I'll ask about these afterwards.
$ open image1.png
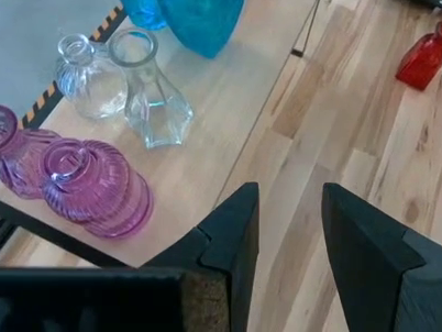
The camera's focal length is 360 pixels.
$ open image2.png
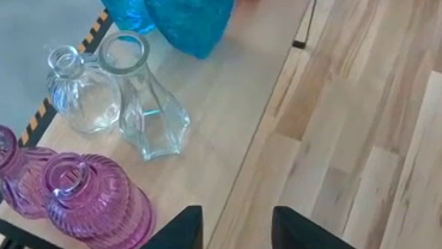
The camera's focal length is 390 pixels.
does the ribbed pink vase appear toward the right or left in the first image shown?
left

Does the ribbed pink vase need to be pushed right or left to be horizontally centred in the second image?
right

